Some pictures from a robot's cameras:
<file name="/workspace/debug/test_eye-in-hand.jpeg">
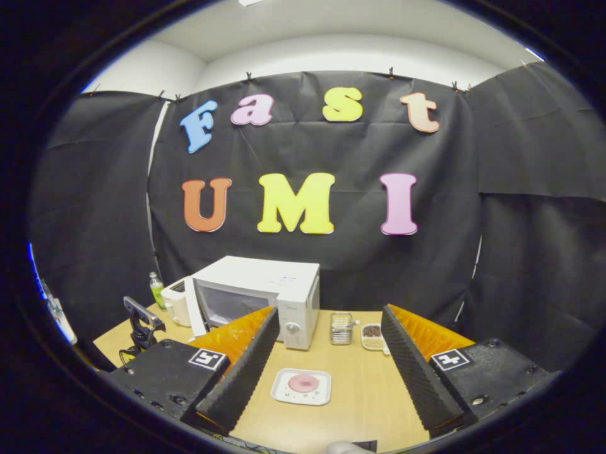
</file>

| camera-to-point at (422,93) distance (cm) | 64.5 |
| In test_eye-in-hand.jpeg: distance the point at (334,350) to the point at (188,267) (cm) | 94.2 |
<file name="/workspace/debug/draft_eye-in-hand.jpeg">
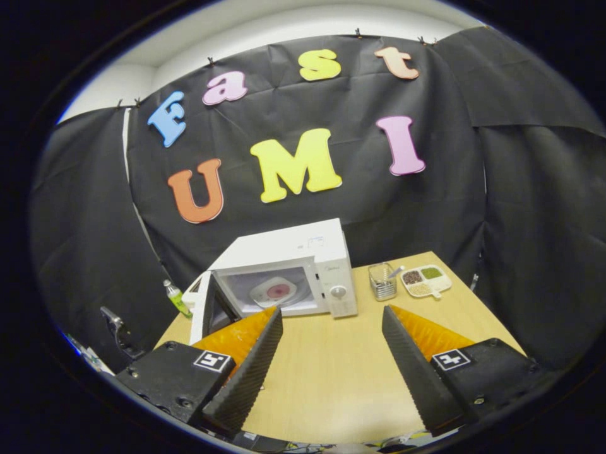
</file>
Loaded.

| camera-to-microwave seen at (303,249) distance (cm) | 54.7 |
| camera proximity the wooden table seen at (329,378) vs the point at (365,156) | wooden table seen at (329,378) |
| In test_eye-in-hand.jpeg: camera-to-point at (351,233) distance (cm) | 85.4 |
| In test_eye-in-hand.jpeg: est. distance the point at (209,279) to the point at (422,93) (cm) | 130.1 |
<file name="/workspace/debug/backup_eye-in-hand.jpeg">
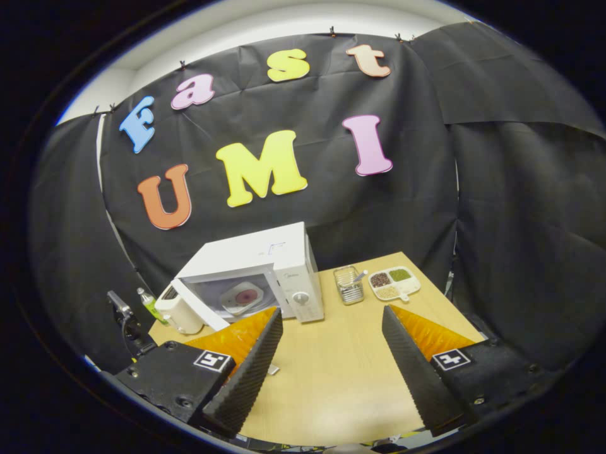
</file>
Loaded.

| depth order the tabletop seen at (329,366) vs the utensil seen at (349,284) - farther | utensil |
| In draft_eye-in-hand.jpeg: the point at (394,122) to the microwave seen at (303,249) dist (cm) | 70.4 |
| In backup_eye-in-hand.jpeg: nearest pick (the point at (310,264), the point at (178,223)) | point at (310,264) |
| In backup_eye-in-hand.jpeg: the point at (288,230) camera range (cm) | 70.5 |
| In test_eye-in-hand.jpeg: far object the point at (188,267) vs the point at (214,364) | point at (188,267) |
